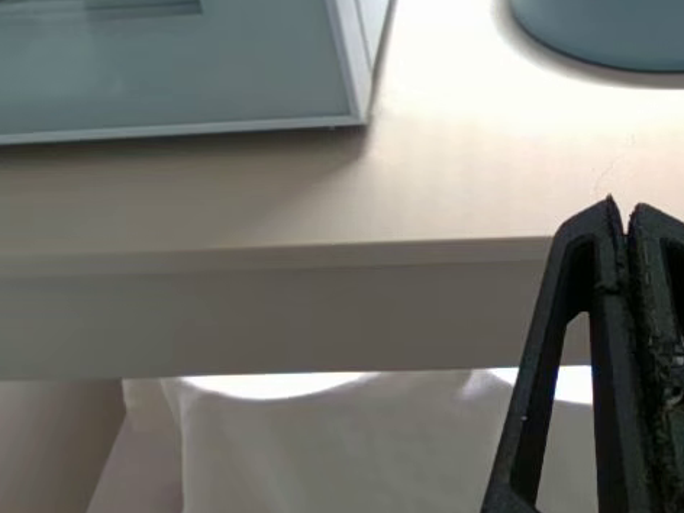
Q1. How far off is pixel [12, 364] from whoever took this picture?
A1. around 53.6 cm

Q2. What distance is pixel [449, 415] from the camera at?
A2. around 69.8 cm

Q3. I'm trying to figure out if pixel [377, 407] or pixel [255, 306] is closer to the camera. Which?
A3. pixel [255, 306]

Q4. Estimate, in the real 3D scene, the distance from pixel [377, 407] to pixel [12, 364].
A4. around 26.5 cm

Q5. Between pixel [90, 219] and pixel [255, 306], what's the distance?
A5. around 8.7 cm

Q6. How far is pixel [97, 248] from me, looking through this camera?
A6. around 46.8 cm

Q7. the camera and pixel [90, 219] less than 86 cm apart? True or false?
A7. true

